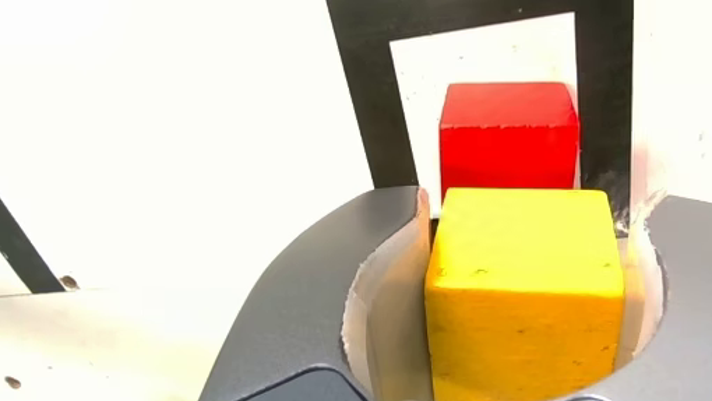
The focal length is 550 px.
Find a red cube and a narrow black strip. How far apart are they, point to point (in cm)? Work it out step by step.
Red cube: at (506, 139), depth: about 15.8 cm
Narrow black strip: at (17, 242), depth: about 25.4 cm
Gap across the image: about 21.8 cm
Depth gap = 25.4 - 15.8 = 9.6 cm
Straight-line distance = sqrt(gap across the image^2 + depth gap^2) = sqrt(21.8^2 + 9.6^2) = 23.8 cm
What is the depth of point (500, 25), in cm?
17.8
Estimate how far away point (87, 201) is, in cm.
23.7
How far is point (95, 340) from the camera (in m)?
0.29
